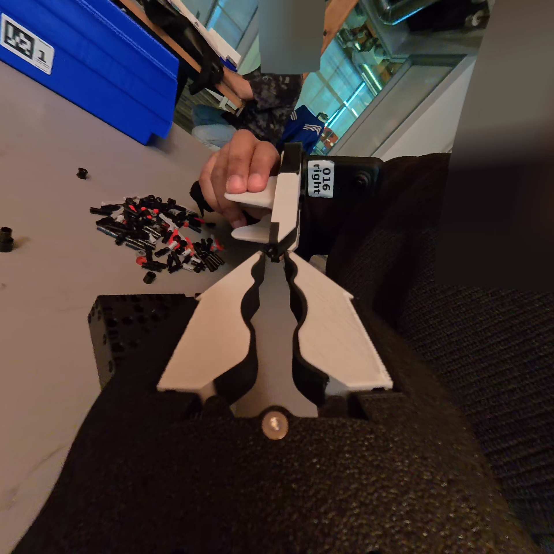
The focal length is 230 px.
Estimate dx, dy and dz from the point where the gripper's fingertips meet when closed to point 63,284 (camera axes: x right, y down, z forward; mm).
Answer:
(-140, 20, 0)

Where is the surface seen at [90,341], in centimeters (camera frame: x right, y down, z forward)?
(-11.4, 3.9, 14.2)

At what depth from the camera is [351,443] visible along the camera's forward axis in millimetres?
49

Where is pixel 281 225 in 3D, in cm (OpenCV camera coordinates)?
(0.3, -3.3, 15.0)

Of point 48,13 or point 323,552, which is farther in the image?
point 48,13

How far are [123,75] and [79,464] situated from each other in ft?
1.32

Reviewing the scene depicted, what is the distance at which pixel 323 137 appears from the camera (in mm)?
4231

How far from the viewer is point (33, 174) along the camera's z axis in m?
0.19

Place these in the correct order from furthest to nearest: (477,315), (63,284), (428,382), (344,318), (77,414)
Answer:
(477,315), (63,284), (77,414), (344,318), (428,382)

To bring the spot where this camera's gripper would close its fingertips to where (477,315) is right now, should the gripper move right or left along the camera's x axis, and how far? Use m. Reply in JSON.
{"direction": "right", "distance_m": 0.165}

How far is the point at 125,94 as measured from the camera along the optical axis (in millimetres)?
301

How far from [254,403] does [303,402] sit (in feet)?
0.19

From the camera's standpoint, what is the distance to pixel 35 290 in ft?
0.46

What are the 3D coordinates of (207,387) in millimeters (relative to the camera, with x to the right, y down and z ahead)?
(-19, 30, 63)

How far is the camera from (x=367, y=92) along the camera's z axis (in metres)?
4.34

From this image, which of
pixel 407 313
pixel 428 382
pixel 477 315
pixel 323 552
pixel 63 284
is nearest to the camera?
pixel 323 552

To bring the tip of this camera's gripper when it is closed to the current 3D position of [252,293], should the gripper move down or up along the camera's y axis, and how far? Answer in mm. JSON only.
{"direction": "down", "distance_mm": 21}

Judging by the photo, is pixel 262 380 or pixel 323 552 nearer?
pixel 323 552

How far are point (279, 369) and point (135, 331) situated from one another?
0.462ft

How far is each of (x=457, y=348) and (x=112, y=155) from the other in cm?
41.3

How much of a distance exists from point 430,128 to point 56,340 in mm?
3519

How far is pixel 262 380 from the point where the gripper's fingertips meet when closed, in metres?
0.12

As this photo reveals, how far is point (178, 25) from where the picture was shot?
110.9 centimetres

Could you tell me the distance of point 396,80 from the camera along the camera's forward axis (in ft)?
10.52

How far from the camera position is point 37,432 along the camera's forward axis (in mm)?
105

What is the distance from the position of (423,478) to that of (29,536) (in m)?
0.07

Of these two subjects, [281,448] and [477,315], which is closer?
[281,448]
